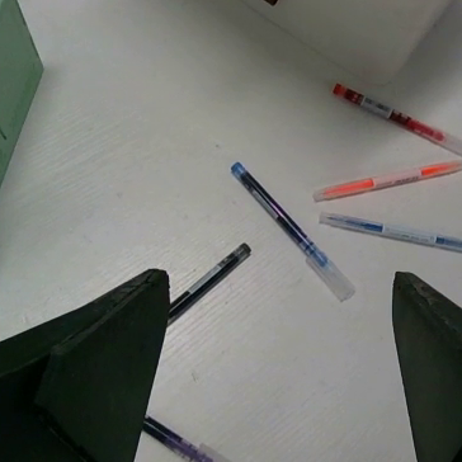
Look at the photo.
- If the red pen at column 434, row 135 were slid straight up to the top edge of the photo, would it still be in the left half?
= no
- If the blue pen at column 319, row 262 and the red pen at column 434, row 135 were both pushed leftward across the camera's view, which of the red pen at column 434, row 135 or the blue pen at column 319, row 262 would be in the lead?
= the blue pen
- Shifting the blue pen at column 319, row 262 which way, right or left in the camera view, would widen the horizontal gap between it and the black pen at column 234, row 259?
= right
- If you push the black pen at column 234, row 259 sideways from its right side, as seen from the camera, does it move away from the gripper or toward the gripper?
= away from the gripper
